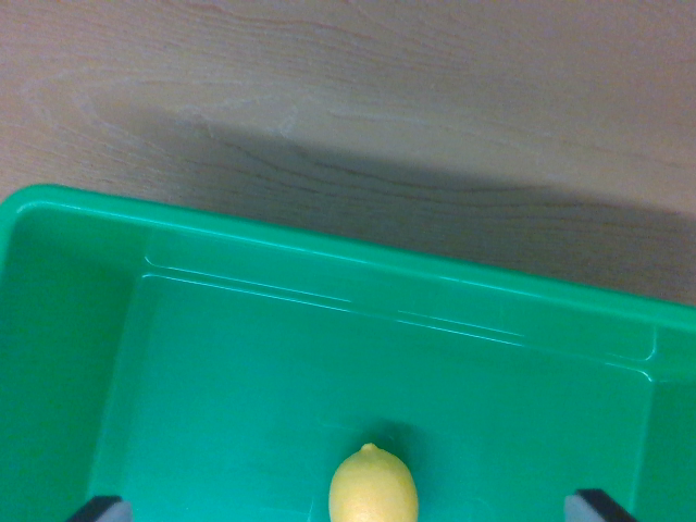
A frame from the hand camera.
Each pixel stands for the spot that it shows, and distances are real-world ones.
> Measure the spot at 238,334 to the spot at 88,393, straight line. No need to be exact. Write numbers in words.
Ten centimetres
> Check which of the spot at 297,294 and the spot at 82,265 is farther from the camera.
The spot at 297,294
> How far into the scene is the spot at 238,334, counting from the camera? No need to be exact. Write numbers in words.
Forty-four centimetres
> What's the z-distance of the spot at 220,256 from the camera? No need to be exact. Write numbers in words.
Thirty-seven centimetres
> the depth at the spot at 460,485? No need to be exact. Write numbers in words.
Forty-three centimetres
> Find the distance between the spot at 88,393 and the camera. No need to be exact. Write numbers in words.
Forty-one centimetres
